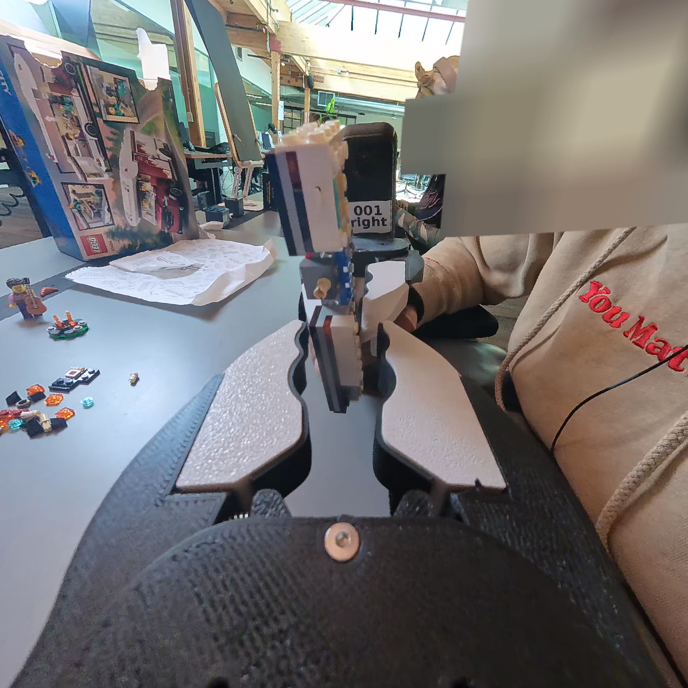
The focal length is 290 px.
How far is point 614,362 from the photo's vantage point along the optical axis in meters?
0.195

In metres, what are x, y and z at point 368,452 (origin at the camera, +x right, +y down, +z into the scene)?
(0.020, 0.087, 0.232)

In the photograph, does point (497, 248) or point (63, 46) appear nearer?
point (497, 248)

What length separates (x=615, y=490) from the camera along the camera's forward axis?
17.3 centimetres

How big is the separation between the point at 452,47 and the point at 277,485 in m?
7.378

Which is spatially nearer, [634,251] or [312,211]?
[312,211]

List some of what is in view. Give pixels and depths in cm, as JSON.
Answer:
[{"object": "minifigure", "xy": [24, 297], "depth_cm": 31.1}, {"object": "grey table", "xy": [108, 452], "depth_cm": 20.6}, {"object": "lego box", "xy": [104, 167], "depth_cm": 44.7}, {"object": "long lego assembly", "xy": [316, 201], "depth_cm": 8.9}, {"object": "tan pin", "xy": [321, 291], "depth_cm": 11.5}]

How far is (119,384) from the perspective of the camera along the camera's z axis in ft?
0.851

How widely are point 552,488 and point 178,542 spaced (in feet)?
0.250

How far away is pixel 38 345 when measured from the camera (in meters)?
0.289

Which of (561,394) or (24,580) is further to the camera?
(561,394)

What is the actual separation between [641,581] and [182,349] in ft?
1.276

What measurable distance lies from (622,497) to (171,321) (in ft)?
1.416

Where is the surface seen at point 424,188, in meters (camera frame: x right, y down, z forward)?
(0.404, -0.785, 1.456)

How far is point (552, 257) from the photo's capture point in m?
0.269

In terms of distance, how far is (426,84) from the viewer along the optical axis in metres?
1.211

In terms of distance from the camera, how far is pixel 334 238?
96 mm

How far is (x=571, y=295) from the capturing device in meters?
0.234
